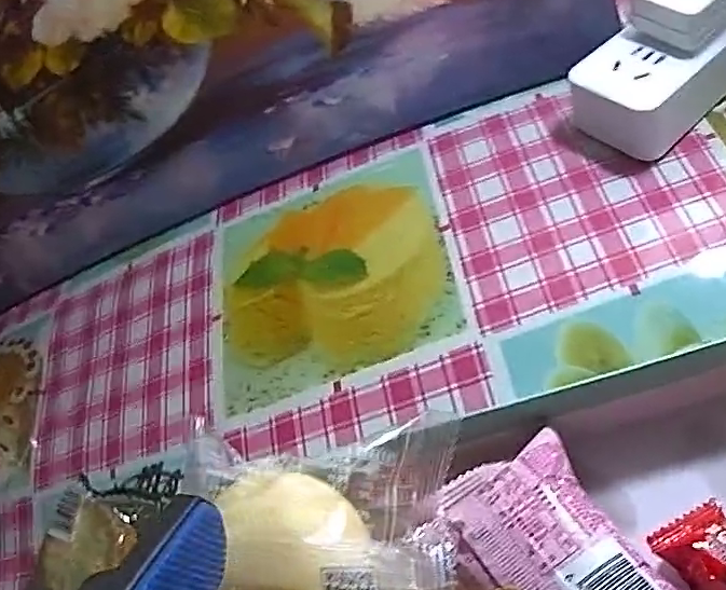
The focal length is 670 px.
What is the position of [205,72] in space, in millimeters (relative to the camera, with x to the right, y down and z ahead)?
(-84, -112, 320)

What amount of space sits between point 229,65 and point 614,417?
0.246 m

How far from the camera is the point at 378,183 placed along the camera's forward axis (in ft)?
1.071

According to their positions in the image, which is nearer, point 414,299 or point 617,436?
point 617,436

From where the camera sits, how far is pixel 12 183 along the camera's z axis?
0.357 m

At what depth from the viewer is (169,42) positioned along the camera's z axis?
0.309 meters

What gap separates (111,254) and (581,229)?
0.276 meters

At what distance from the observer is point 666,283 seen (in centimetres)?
23.3

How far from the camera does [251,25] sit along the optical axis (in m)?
0.305

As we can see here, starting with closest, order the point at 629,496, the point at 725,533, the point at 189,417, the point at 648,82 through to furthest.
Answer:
the point at 725,533 < the point at 629,496 < the point at 648,82 < the point at 189,417

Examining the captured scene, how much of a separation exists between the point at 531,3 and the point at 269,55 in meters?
0.132

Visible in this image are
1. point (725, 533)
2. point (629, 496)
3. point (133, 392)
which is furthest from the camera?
point (133, 392)

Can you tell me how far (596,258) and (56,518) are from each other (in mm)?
264

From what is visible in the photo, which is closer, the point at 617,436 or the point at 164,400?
the point at 617,436

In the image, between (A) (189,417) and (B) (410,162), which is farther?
(B) (410,162)

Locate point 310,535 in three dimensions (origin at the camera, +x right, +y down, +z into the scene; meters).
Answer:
(-0.016, 0.066, 0.175)

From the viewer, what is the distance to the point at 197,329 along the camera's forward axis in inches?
12.72

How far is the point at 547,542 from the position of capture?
0.167 m

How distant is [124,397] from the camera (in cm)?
31.9

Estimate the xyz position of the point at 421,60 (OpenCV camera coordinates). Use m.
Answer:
(0.026, -0.117, 0.316)

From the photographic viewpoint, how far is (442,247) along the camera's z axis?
11.34 inches

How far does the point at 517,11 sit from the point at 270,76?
0.127 metres

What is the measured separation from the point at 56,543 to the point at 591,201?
0.929ft
